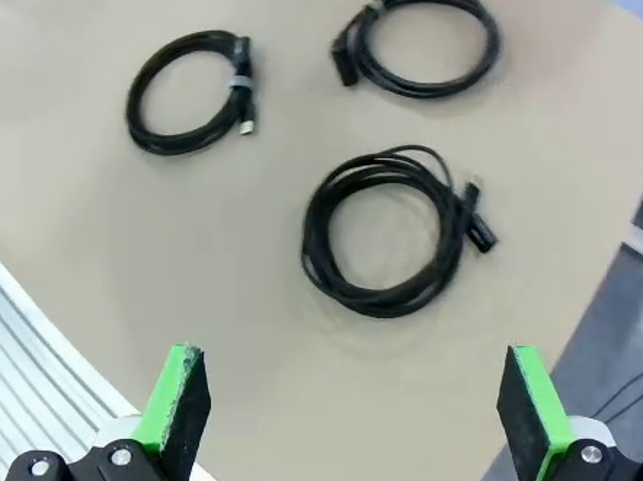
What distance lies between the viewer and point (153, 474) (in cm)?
8.6

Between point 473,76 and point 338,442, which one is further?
point 473,76

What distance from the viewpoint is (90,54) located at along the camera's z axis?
0.59 m

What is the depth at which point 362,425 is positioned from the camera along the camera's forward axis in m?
0.38

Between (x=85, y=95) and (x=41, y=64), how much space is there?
12.4cm

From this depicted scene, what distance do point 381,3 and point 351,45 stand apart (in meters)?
0.06

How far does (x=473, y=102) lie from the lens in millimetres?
458

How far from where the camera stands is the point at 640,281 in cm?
117.9

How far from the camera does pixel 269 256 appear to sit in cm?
44.6

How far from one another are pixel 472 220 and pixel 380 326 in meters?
0.11

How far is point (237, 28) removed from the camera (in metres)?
0.55

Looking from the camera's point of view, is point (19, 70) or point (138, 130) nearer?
point (138, 130)

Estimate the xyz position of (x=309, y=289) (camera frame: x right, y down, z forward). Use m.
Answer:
(-0.010, 0.040, 0.429)

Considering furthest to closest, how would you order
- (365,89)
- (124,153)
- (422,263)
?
(124,153)
(365,89)
(422,263)

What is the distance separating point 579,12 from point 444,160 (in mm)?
238

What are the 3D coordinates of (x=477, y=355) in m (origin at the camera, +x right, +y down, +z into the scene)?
(0.120, 0.087, 0.383)

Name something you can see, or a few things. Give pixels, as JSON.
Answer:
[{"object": "cables", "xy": [371, 300]}]

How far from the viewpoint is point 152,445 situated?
0.321ft
